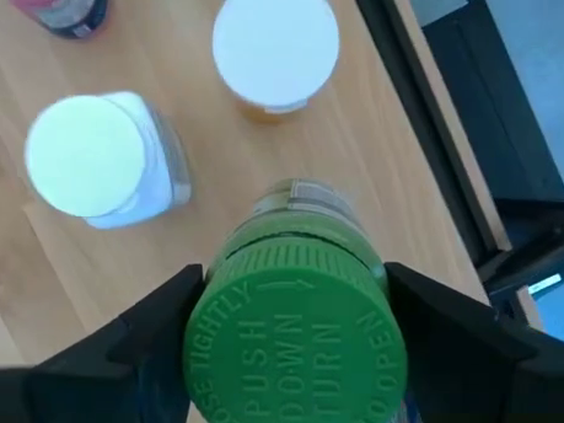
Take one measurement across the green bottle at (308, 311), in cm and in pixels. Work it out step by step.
Real span: about 3.7 cm
Endpoints: (193, 311), (391, 311)
Span in pixels = 391 - 193 = 198 px
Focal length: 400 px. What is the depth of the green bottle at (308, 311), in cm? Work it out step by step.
Depth = focal length * real span / span in pixels = 400 * 3.7 / 198 = 7.5 cm
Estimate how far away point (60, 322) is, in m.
0.263
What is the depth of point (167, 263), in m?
0.212
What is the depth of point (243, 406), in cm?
7.9
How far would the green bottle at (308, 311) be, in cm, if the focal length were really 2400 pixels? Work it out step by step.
Depth = focal length * real span / span in pixels = 2400 * 3.7 / 198 = 44.8 cm
